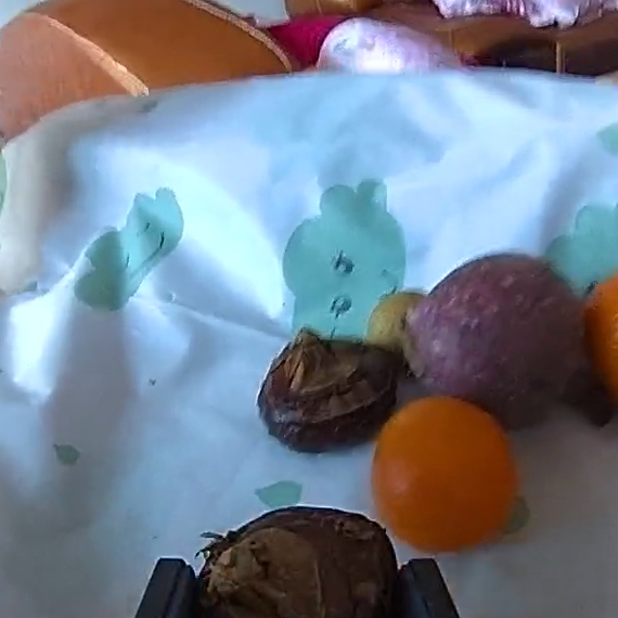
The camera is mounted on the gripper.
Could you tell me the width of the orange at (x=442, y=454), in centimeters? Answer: 3.5 cm
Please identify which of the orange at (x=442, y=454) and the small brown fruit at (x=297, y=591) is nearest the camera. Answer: the small brown fruit
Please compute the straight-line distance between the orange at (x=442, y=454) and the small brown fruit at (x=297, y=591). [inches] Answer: 2.3 in
